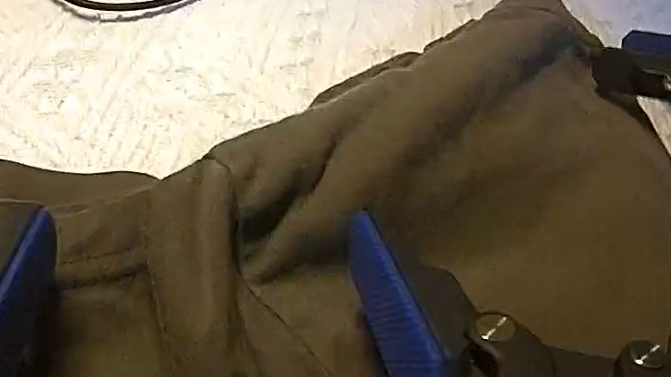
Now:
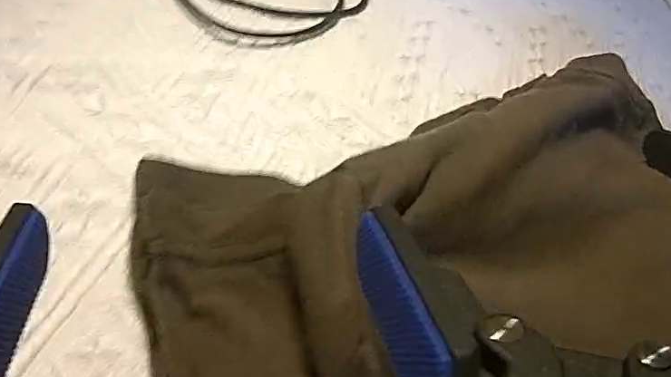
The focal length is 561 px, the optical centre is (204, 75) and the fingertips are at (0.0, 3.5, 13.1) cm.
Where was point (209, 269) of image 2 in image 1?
[67, 290]
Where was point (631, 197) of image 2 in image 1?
[586, 150]
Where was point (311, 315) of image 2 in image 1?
[174, 337]
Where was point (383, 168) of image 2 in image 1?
[266, 149]
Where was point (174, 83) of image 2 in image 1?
[23, 72]
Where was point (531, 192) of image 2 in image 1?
[468, 158]
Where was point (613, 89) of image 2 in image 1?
[554, 25]
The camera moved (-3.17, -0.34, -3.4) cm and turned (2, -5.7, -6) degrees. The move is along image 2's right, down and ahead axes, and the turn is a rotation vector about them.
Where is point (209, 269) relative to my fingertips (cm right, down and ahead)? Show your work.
In image 1: (67, 290)
Lens distortion: too large to triangulate
Depth by eye ≈ 16.2 cm
Right of the camera ≈ 0.1 cm
Down from the camera ≈ 5.9 cm
Offset = (right, down, depth) − fingertips = (0.1, 5.9, 16.2) − (0.0, 3.5, 13.1) = (0.1, 2.4, 3.1) cm
Between the fingers? no
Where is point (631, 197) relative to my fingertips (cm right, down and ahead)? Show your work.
In image 1: (586, 150)
Lens distortion: too large to triangulate
Depth by eye ≈ 18.5 cm
Right of the camera ≈ 18.3 cm
Down from the camera ≈ 5.2 cm
Offset = (right, down, depth) − fingertips = (18.3, 5.2, 18.5) − (0.0, 3.5, 13.1) = (18.3, 1.7, 5.4) cm
Between the fingers? no
